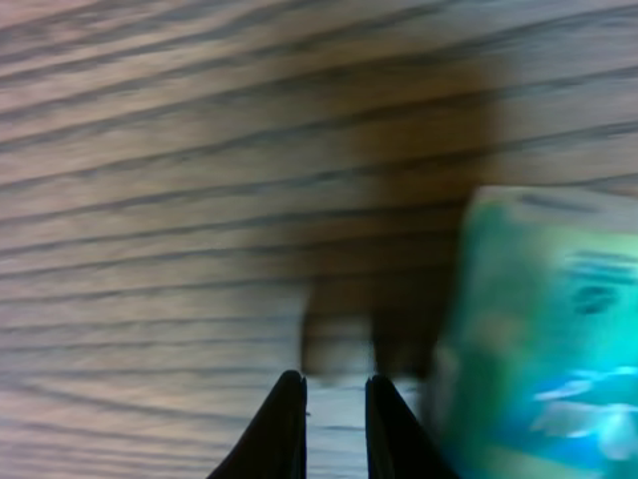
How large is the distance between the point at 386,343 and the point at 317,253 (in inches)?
1.03

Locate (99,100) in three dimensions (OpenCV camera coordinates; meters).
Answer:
(-0.046, -0.029, 0.094)

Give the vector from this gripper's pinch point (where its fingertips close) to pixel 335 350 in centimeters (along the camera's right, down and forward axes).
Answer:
(-0.2, -0.8, 0.6)

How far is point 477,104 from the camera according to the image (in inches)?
3.07

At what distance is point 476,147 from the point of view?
0.08 meters

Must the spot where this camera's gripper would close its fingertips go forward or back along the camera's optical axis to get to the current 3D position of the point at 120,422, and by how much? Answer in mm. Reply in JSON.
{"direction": "forward", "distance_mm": 28}

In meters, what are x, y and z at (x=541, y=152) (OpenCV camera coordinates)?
(0.042, -0.016, 0.078)

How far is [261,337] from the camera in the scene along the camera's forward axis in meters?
0.10

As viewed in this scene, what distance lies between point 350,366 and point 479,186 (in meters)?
0.05

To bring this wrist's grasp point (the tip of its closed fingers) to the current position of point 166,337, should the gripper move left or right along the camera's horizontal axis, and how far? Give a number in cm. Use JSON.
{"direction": "left", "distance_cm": 4.4}

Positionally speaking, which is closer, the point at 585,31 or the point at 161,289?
the point at 585,31

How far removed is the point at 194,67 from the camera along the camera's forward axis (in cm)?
8.7

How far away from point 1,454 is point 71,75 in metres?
0.12

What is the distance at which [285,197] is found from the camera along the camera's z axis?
9.2 cm

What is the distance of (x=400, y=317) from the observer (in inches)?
3.73

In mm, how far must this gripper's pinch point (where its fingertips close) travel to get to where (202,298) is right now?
41

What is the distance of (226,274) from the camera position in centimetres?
10.1

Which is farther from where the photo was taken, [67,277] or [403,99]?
[67,277]

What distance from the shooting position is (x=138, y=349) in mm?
113

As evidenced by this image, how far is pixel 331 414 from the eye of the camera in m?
0.11

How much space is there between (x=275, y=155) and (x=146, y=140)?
0.03 m

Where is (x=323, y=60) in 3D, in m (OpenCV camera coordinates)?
(0.001, -0.034, 0.081)

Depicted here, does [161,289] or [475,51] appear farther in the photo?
[161,289]
